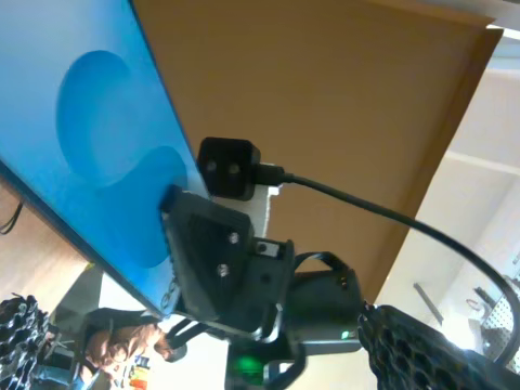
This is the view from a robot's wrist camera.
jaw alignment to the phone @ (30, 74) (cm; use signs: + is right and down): (-4.6, -6.0)
